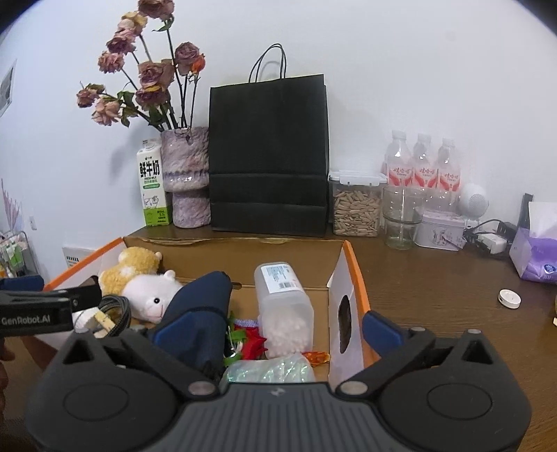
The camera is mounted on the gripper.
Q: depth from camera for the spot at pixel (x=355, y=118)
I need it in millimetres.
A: 521 mm.
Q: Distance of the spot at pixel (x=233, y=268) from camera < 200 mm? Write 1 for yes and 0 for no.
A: 0
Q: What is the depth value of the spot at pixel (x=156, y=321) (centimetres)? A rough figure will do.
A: 25 cm.
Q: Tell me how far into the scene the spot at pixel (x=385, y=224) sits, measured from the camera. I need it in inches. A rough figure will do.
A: 19 in.
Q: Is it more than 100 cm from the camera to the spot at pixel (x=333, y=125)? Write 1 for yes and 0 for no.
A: 0
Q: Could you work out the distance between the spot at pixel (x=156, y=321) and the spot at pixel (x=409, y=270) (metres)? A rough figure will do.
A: 0.37 m.
